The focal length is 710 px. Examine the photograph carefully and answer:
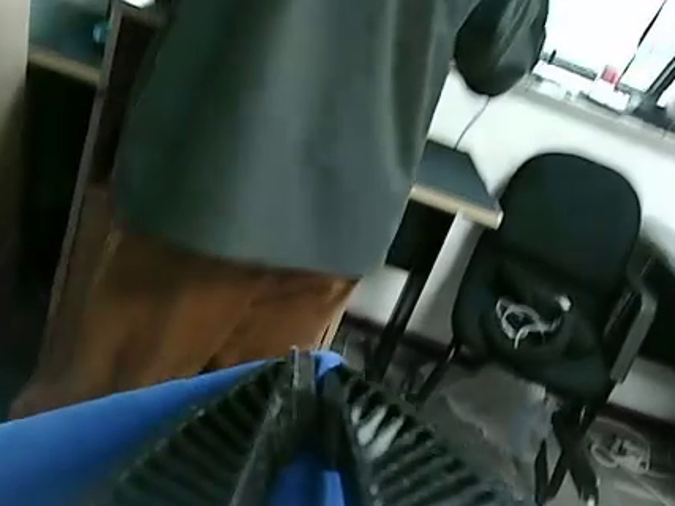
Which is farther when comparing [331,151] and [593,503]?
[593,503]

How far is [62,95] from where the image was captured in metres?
1.95

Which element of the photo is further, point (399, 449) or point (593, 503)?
point (593, 503)

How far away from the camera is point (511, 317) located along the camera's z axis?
6.595 feet

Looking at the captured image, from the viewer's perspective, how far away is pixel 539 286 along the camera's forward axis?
2.03 m

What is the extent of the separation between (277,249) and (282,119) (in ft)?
0.58

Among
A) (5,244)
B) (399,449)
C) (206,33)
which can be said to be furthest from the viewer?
(5,244)

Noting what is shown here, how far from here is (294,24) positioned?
2.788 ft

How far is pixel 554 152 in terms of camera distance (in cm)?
217.5

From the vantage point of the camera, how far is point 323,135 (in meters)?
0.93

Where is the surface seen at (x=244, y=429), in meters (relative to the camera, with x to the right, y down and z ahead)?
(-0.014, 0.027, 0.108)

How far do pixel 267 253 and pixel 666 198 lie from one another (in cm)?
182.8

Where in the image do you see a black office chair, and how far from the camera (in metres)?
(554, 285), 2.119 metres

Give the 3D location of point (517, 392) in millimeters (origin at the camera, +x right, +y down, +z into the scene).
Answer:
(591, 459, 2317)

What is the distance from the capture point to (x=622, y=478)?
221.7cm

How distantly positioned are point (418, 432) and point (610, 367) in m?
1.99

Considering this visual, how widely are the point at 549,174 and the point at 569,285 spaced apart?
0.34 m

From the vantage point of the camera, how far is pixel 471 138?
2323 millimetres
